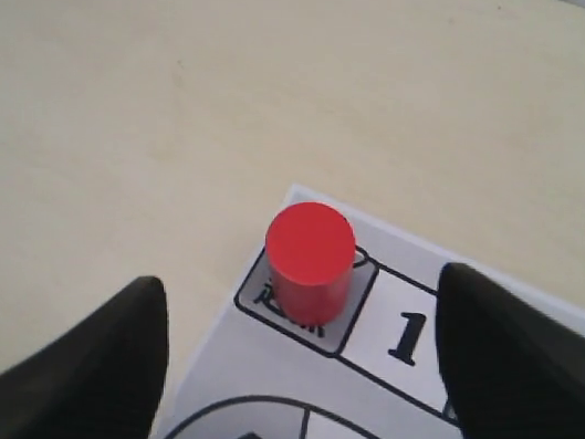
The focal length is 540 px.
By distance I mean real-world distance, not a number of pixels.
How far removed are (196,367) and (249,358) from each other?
0.142 meters

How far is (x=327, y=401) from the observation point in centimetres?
23.1

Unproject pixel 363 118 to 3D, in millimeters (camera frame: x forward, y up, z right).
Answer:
(293, 55, 38)

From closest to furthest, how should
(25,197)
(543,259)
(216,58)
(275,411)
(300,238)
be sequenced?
1. (300,238)
2. (275,411)
3. (543,259)
4. (25,197)
5. (216,58)

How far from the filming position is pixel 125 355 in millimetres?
87

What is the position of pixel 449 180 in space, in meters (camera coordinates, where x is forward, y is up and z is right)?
(0.275, 0.020, 0.079)

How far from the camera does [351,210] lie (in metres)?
0.269

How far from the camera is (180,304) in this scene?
101 millimetres

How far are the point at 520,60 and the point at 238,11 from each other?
0.552ft

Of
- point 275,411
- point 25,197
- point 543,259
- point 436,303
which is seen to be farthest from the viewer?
point 25,197

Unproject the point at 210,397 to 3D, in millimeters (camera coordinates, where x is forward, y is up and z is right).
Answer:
(233, -74, -34)

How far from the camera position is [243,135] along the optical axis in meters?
0.291

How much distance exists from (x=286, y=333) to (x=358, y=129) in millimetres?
115

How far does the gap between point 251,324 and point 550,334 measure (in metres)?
0.172

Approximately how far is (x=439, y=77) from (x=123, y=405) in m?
0.276

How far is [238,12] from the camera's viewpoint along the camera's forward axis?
0.330 meters

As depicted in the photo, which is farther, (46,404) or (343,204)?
(343,204)

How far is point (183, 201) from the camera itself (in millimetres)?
274

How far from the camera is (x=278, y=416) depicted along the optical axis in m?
0.230

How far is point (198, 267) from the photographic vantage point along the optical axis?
0.259m

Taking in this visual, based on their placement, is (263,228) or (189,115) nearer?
(263,228)

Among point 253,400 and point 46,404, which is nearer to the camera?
point 46,404

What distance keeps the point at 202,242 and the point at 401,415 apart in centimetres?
11.6
